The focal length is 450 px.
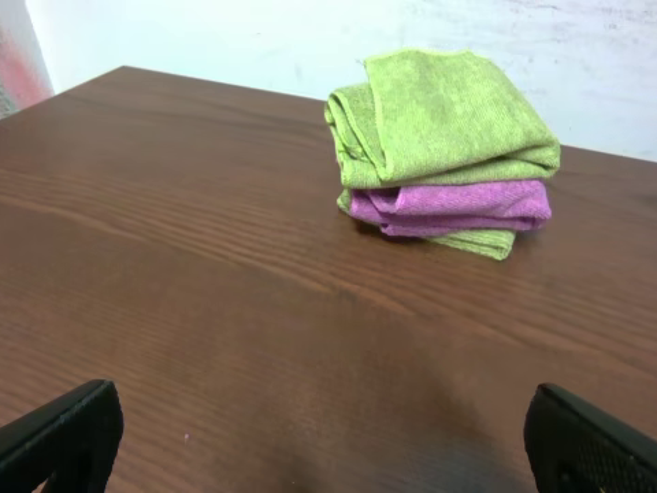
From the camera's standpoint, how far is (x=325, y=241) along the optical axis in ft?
1.236

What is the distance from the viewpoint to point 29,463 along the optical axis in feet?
0.218

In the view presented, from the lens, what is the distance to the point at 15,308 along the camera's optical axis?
11.79 inches

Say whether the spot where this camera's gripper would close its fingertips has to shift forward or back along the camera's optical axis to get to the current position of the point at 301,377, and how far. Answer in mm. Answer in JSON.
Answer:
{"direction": "forward", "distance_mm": 178}

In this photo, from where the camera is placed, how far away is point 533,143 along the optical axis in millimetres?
318

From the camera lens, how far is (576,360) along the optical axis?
29.6 cm

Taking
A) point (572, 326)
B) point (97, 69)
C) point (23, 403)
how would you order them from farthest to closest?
point (97, 69), point (572, 326), point (23, 403)

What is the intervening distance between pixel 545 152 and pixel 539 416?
0.915ft

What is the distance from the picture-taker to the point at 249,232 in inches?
14.99

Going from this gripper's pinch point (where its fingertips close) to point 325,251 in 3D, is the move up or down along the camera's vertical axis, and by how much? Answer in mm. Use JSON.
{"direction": "up", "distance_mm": 30}

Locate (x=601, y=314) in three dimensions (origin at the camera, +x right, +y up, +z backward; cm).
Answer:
(20.2, -5.0, -33.1)

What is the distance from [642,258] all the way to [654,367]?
129 millimetres

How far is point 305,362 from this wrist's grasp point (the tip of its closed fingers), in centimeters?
19.1

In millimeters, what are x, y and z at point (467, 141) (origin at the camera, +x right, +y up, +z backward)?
(97, 74, -315)

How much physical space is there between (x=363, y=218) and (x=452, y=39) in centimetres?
34.5

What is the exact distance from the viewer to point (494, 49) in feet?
1.820

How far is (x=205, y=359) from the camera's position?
27.9cm

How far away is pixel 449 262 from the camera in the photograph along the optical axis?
0.366 m

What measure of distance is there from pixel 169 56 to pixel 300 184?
16.67 inches

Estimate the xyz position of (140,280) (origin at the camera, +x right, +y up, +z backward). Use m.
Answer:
(-0.141, -0.025, -0.329)

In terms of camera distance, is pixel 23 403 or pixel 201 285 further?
pixel 201 285

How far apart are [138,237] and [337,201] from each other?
0.175 m

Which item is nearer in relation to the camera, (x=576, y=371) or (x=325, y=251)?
(x=576, y=371)

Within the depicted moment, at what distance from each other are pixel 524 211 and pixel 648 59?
33.2 cm

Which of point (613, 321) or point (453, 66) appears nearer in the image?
point (613, 321)

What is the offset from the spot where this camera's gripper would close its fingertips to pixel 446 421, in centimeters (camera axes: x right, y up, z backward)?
(7.1, -6.7, -16.2)

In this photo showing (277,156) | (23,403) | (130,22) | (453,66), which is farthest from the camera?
(130,22)
